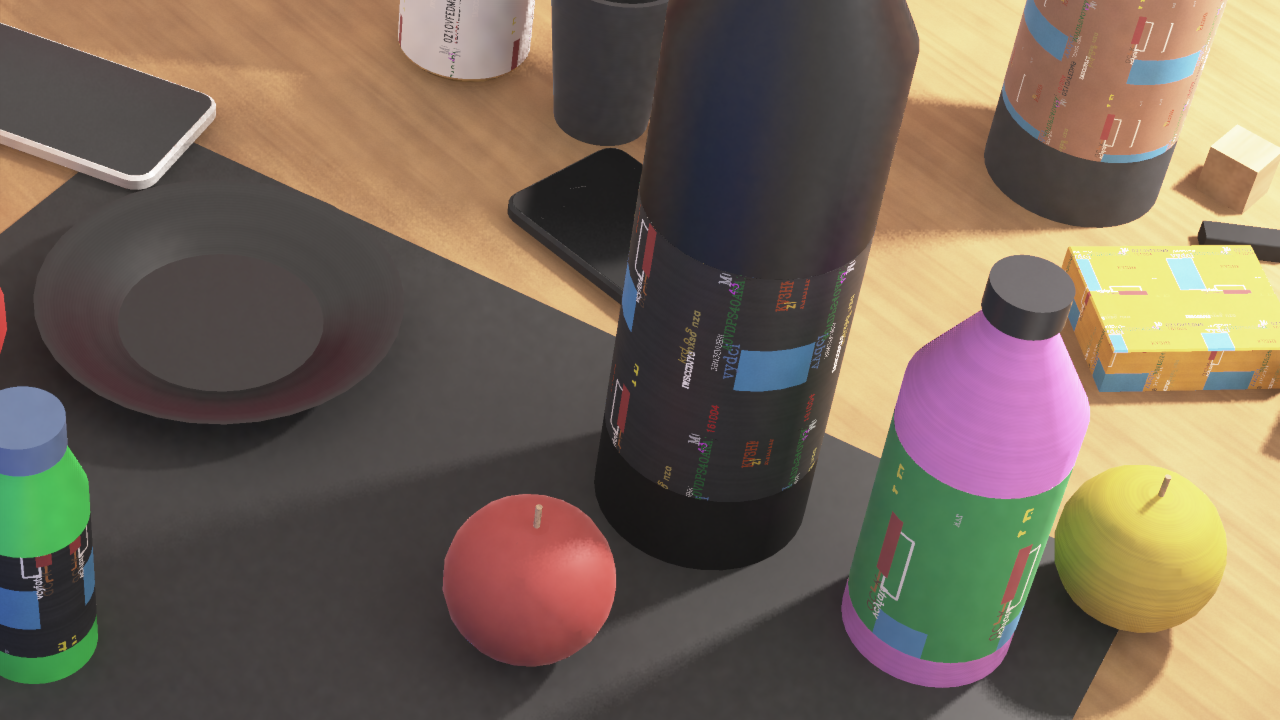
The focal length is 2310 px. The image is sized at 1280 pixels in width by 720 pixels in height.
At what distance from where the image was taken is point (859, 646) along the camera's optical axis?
0.898m

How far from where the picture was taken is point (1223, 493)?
0.990 meters

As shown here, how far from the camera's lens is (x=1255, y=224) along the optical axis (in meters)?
1.130

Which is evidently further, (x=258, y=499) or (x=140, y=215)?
(x=140, y=215)

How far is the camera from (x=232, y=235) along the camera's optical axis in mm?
1019

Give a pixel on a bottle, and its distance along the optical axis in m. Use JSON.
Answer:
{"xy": [969, 484], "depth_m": 0.815}

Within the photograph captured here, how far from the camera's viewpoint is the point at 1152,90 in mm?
1058

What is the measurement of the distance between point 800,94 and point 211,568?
0.304m

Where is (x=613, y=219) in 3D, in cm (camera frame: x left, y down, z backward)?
(1.2, -6.4, -105.9)

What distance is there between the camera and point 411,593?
0.893 m

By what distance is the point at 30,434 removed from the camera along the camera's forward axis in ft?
2.531

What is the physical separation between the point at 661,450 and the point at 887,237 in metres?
0.249

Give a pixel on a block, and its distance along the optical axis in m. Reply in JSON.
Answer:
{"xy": [1239, 169], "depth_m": 1.122}

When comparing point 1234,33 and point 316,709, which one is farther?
point 1234,33

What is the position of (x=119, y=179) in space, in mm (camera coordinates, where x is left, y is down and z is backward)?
(235, -81, -1042)

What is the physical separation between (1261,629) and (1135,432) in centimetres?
11.4

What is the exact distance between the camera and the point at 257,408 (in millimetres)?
934

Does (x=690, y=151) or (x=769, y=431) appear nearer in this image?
(x=690, y=151)

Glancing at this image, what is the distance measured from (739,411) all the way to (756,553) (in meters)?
0.085
